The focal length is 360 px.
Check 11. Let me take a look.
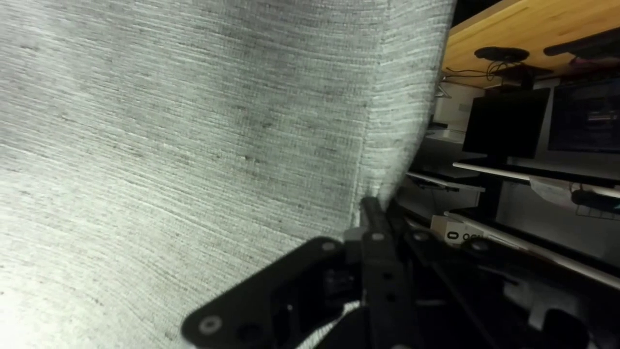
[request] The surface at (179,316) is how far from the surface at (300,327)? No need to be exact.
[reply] 129 mm
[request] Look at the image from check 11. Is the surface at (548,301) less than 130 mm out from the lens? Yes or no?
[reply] yes
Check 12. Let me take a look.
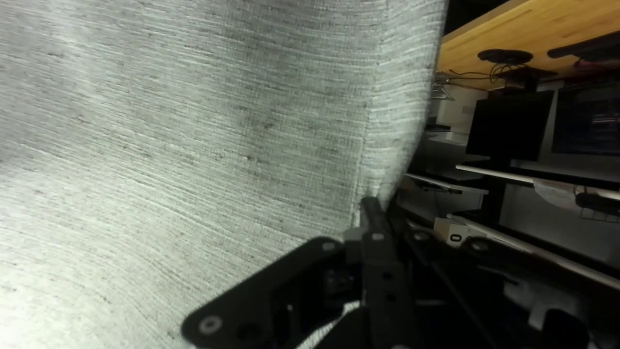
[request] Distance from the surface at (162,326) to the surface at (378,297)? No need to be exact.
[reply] 169 mm
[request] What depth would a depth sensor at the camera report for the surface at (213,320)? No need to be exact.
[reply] 87 mm
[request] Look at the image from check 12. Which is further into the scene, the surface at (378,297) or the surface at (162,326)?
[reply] the surface at (162,326)
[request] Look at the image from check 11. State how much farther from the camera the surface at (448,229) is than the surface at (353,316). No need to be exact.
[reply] 2271 mm
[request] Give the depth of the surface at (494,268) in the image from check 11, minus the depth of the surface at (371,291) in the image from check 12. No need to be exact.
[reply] 21 mm
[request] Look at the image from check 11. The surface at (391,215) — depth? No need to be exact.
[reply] 147 mm
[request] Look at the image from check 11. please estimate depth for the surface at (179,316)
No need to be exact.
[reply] 209 mm
